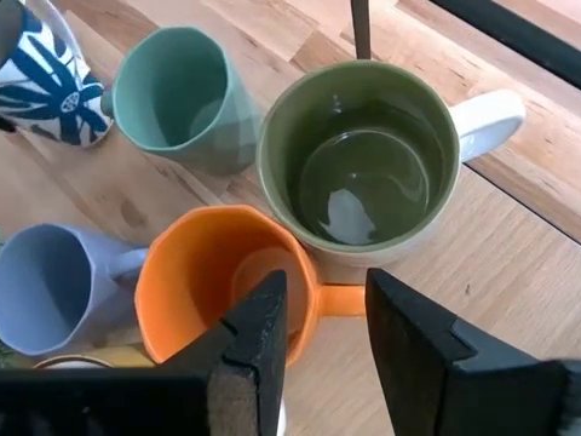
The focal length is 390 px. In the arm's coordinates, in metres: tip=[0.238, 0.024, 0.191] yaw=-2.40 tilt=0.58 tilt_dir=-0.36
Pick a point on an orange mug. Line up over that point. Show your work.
Orange mug: at (224, 246)
Going straight down, the gripper lands at: (381, 282)
Error right in the image ≈ -0.084 m
Error up in the image ≈ 0.021 m
Image right, in the arm's axes = (cos(yaw), sin(yaw)) = (cos(-2.40), sin(-2.40)) = (-0.737, -0.675)
Image up, in the arm's axes = (-sin(yaw), cos(yaw)) = (0.675, -0.737)
Move = error right × image right + error up × image up = -0.084 × (-0.737, -0.675) + 0.021 × (0.675, -0.737) = (0.076, 0.041) m
Goal = tip + move = (0.238, 0.024) + (0.076, 0.041) = (0.314, 0.065) m
Distance to move = √(0.076² + 0.041²) = 0.086 m
Lined up before the move (within 0.02 m)? 0.086 ≥ 0.02, so no
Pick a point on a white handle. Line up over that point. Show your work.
White handle: at (487, 116)
Going straight down, the gripper lands at: (381, 282)
Error right in the image ≈ 0.059 m
Error up in the image ≈ 0.076 m
Image right, in the arm's axes = (cos(yaw), sin(yaw)) = (cos(-2.40), sin(-2.40)) = (-0.737, -0.675)
Image up, in the arm's axes = (-sin(yaw), cos(yaw)) = (0.675, -0.737)
Move = error right × image right + error up × image up = 0.059 × (-0.737, -0.675) + 0.076 × (0.675, -0.737) = (0.008, -0.096) m
Goal = tip + move = (0.238, 0.024) + (0.008, -0.096) = (0.246, -0.072) m
Distance to move = √(0.008² + (-0.096)²) = 0.096 m
Lined up before the move (within 0.02 m)? 0.096 ≥ 0.02, so no
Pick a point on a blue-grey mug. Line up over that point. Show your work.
Blue-grey mug: at (64, 268)
Going straight down, the gripper lands at: (381, 282)
Error right in the image ≈ -0.250 m
Error up in the image ≈ 0.010 m
Image right, in the arm's axes = (cos(yaw), sin(yaw)) = (cos(-2.40), sin(-2.40)) = (-0.737, -0.675)
Image up, in the arm's axes = (-sin(yaw), cos(yaw)) = (0.675, -0.737)
Move = error right × image right + error up × image up = -0.250 × (-0.737, -0.675) + 0.010 × (0.675, -0.737) = (0.191, 0.161) m
Goal = tip + move = (0.238, 0.024) + (0.191, 0.161) = (0.429, 0.185) m
Distance to move = √(0.191² + 0.161²) = 0.250 m
Lined up before the move (within 0.02 m)? 0.250 ≥ 0.02, so no
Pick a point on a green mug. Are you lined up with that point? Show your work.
Green mug: at (178, 103)
Going straight down, the gripper lands at: (381, 282)
Error right in the image ≈ -0.156 m
Error up in the image ≈ 0.146 m
Image right, in the arm's axes = (cos(yaw), sin(yaw)) = (cos(-2.40), sin(-2.40)) = (-0.737, -0.675)
Image up, in the arm's axes = (-sin(yaw), cos(yaw)) = (0.675, -0.737)
Move = error right × image right + error up × image up = -0.156 × (-0.737, -0.675) + 0.146 × (0.675, -0.737) = (0.214, -0.002) m
Goal = tip + move = (0.238, 0.024) + (0.214, -0.002) = (0.452, 0.022) m
Distance to move = √(0.214² + (-0.002)²) = 0.214 m
Lined up (within 0.02 m)? 0.214 ≥ 0.02, so no
